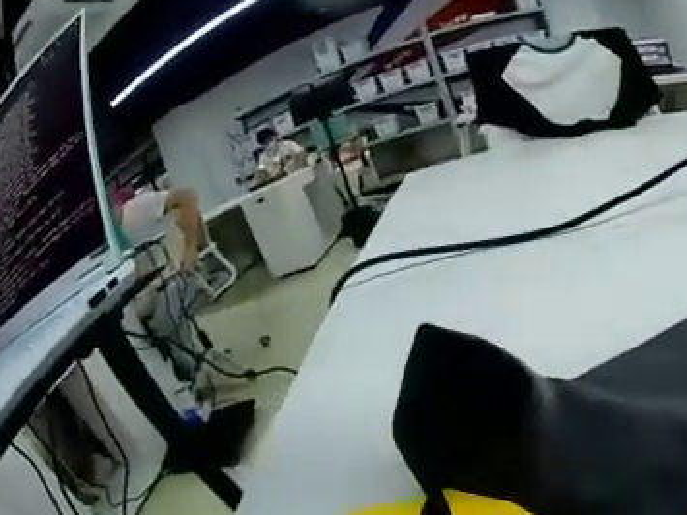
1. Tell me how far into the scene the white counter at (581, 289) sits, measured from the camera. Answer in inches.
8.8 inches.
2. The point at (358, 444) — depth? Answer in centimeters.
18.7 centimeters.
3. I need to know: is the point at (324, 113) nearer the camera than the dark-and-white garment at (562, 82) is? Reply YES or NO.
NO.
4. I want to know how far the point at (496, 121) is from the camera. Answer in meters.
0.876 meters.
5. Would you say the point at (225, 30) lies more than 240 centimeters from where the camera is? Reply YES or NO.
YES.
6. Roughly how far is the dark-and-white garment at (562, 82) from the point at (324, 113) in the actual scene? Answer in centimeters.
294.2 centimeters.
